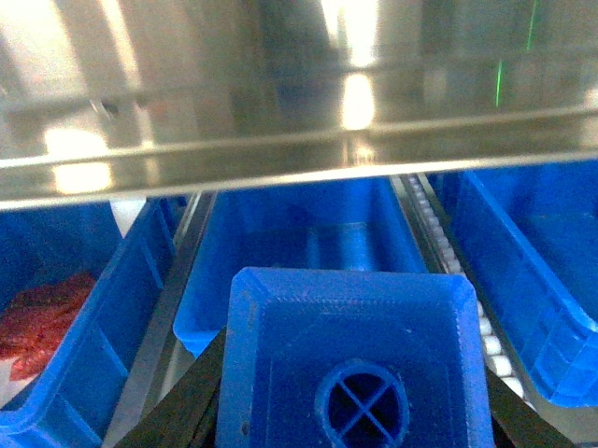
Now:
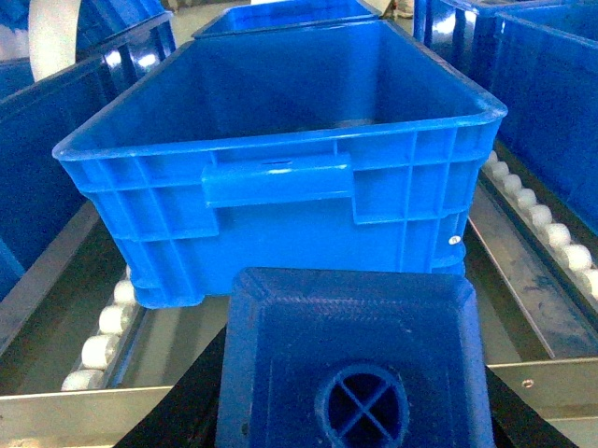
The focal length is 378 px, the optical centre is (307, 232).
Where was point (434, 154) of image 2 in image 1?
hidden
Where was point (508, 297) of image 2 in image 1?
hidden
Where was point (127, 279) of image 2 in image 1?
hidden
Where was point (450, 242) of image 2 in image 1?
hidden
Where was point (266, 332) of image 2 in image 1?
on the gripper
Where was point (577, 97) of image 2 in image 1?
[503, 256]
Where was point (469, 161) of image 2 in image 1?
hidden
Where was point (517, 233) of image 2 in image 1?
hidden
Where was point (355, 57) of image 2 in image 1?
[353, 182]
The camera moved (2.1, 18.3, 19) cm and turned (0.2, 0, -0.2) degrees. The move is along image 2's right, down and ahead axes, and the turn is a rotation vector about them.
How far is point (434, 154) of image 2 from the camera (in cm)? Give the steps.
In image 1: hidden, so can't triangulate
Estimated depth ≈ 25.7 cm
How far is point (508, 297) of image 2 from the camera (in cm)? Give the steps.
In image 1: hidden, so can't triangulate
Estimated depth ≈ 31.2 cm
